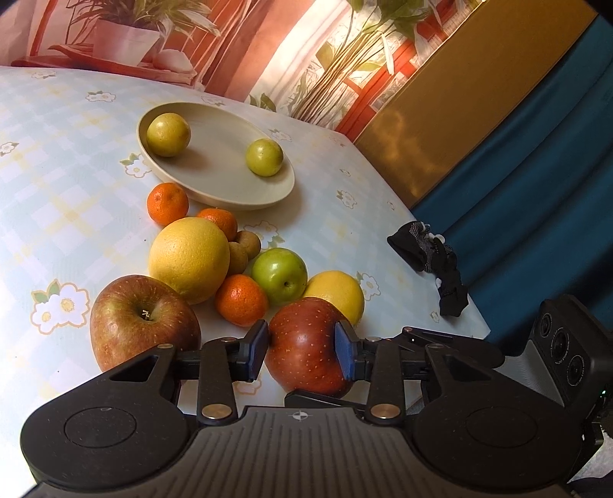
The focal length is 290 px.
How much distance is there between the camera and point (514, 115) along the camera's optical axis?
25.01 inches

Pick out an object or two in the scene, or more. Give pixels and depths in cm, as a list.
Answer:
- black cloth [433, 256]: 46.4 cm
- beige plate [230, 184]: 30.1 cm
- dark red apple [307, 347]: 15.0 cm

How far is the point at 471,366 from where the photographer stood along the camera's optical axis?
0.077 meters

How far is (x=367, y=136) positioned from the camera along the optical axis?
826mm

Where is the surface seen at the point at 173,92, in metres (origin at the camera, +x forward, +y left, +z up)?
(0.375, 0.206, 0.271)

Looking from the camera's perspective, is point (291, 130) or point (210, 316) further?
point (291, 130)

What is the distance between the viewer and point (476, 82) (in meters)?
0.622

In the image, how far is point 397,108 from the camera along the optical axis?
74.7 cm

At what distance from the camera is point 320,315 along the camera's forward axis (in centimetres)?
16.0

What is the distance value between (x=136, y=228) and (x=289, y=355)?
15.9 centimetres

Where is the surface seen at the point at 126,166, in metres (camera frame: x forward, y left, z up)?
(0.234, 0.171, 0.091)

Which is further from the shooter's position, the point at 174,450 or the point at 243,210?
the point at 243,210

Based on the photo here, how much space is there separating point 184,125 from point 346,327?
0.800 ft

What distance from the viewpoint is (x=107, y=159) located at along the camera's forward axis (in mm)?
224

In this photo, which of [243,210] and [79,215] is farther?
[243,210]

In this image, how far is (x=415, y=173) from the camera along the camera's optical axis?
2.868 feet

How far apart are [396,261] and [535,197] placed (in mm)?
527

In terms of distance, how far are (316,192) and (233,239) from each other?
0.659ft
